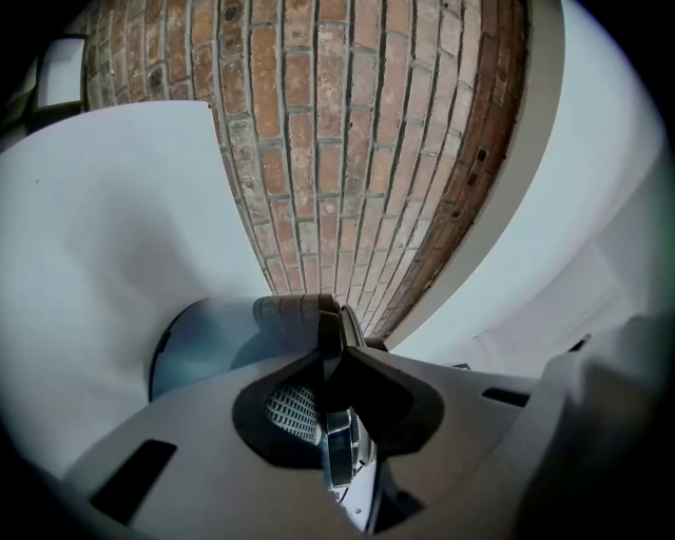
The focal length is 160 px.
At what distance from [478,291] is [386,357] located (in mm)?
710

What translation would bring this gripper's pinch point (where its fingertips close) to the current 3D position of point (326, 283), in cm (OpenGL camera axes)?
(-3.4, 0.4, -48.4)

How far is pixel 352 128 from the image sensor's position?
0.250 metres

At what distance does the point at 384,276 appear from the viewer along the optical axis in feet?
2.003

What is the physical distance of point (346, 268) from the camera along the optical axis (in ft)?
1.793

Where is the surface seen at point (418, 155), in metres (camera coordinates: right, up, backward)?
(0.194, 0.263, -0.295)

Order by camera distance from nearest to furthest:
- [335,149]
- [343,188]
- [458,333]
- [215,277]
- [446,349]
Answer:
[215,277]
[335,149]
[343,188]
[458,333]
[446,349]

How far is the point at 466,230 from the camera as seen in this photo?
46.1 cm

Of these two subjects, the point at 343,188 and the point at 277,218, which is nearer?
the point at 343,188

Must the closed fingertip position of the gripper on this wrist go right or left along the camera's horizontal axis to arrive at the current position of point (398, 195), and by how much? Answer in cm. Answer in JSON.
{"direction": "right", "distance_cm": 15.7}

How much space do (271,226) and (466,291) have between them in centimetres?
70.4

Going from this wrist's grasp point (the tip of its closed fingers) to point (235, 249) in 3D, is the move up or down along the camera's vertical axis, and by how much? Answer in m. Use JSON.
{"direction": "up", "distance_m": 0.100}

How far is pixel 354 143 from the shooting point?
0.899ft

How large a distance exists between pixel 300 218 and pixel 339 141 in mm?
199

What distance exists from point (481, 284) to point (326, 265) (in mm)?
588

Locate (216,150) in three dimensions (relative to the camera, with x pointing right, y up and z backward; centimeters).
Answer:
(-21.9, 22.6, -21.8)

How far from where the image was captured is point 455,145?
269mm

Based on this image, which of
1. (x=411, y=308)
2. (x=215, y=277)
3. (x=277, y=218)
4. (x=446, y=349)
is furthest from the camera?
(x=446, y=349)

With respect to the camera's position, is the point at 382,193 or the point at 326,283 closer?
the point at 382,193

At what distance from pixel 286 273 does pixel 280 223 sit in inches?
7.69

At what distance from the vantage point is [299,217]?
387 mm

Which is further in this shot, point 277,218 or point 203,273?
point 277,218

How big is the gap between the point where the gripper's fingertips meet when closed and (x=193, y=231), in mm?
254

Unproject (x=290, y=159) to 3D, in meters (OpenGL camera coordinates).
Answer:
(-0.087, 0.226, -0.284)

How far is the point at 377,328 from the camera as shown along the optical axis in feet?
3.388

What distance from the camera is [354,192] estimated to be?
35.5 cm

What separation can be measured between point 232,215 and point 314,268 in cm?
29.4
